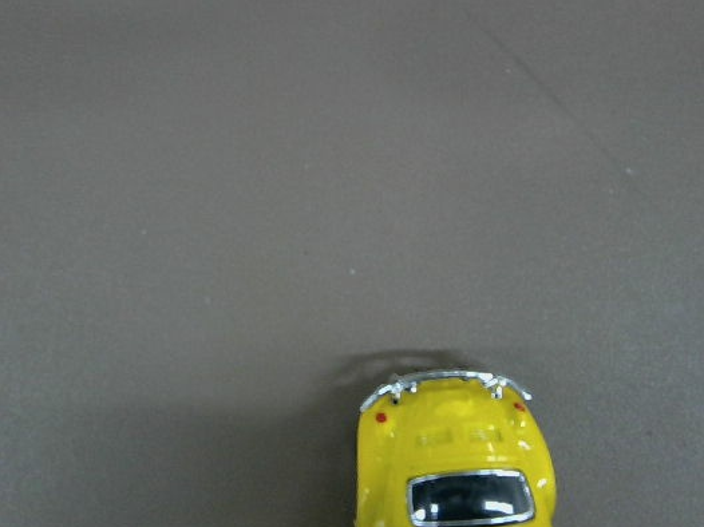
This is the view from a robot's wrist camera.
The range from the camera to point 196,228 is 16.0 centimeters.
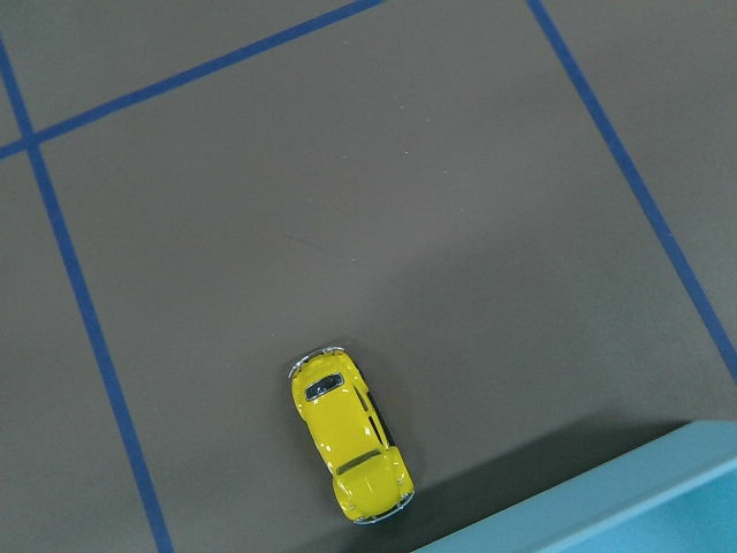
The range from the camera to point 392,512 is 33.5 centimeters.
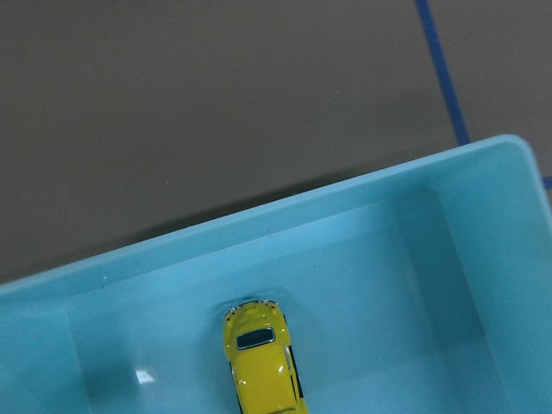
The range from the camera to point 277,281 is 31.8 centimeters.
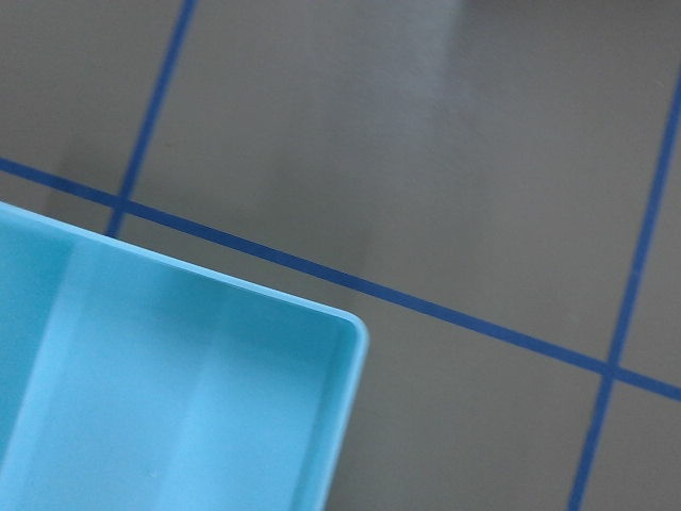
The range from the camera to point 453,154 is 39.9 centimeters.
